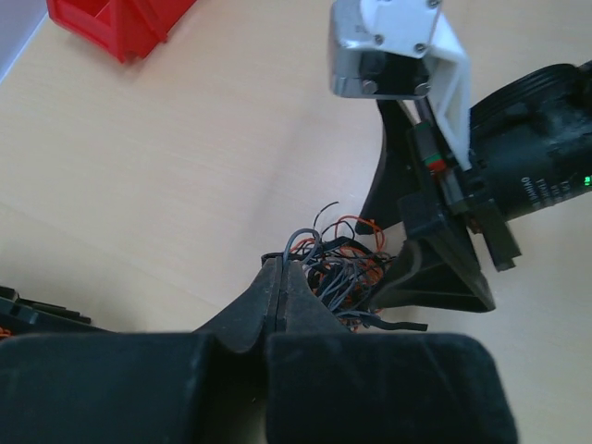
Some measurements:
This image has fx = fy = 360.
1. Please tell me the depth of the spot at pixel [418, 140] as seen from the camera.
about 166 millimeters
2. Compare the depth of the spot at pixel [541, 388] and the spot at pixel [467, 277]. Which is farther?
the spot at pixel [541, 388]
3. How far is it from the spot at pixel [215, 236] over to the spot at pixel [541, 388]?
about 284 millimeters
